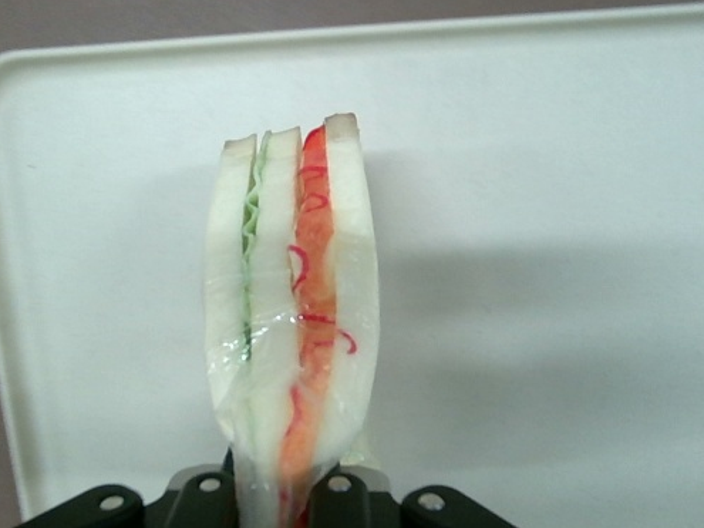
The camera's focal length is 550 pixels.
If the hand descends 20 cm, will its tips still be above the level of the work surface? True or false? False.
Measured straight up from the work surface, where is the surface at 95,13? ~0.0 cm.
